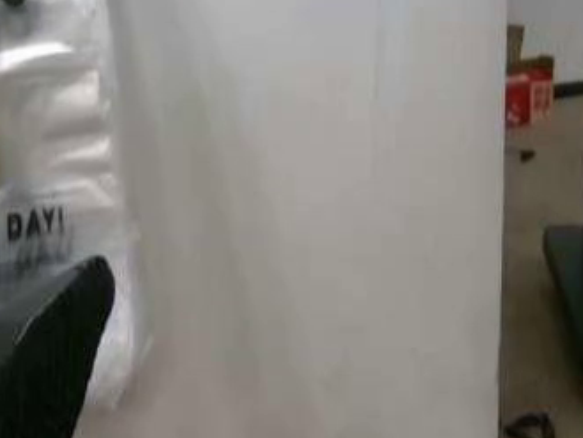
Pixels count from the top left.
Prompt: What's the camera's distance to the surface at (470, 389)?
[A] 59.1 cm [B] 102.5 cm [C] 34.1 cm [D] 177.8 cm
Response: [A]

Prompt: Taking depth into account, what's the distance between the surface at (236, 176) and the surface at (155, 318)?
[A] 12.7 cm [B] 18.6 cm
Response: [A]

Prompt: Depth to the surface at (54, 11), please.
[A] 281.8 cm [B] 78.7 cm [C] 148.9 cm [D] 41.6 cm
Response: [D]

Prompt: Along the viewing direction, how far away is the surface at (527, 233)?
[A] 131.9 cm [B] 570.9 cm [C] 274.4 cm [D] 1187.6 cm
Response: [A]

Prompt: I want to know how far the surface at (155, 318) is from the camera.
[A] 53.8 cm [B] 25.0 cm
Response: [A]

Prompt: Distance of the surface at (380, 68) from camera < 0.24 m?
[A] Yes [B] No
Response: [B]

